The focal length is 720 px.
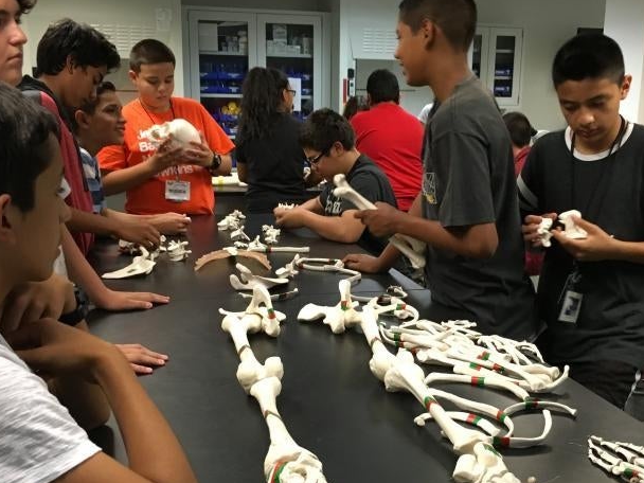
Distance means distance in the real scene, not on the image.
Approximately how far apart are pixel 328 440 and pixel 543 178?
1289 millimetres

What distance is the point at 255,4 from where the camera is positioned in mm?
8341

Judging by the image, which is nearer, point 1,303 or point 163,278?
point 1,303

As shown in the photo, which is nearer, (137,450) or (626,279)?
(137,450)

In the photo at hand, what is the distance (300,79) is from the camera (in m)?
8.11

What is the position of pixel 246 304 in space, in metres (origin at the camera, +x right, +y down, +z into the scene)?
(-0.21, 0.18, 2.04)

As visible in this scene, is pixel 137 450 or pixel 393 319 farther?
pixel 393 319

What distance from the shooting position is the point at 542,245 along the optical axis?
1.94 metres

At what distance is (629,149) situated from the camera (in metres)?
1.96

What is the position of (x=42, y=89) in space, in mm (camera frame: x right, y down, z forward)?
(-838, -454, 2267)

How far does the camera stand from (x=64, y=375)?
110cm

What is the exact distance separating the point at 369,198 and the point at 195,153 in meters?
0.82

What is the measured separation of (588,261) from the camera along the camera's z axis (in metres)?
1.97

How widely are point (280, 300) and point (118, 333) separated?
497 mm

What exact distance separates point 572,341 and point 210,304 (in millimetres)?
1036

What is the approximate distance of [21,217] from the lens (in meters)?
0.96

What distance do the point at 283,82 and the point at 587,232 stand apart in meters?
2.67

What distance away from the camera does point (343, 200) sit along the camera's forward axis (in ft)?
10.6

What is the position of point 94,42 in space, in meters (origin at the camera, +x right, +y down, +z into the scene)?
(-0.76, -0.66, 2.51)

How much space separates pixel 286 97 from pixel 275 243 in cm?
163

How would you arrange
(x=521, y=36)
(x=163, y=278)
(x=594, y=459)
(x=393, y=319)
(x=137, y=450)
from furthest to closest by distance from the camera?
1. (x=521, y=36)
2. (x=163, y=278)
3. (x=393, y=319)
4. (x=594, y=459)
5. (x=137, y=450)

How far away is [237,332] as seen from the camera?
1.65m

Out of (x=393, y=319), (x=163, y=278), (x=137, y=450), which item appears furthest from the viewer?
(x=163, y=278)
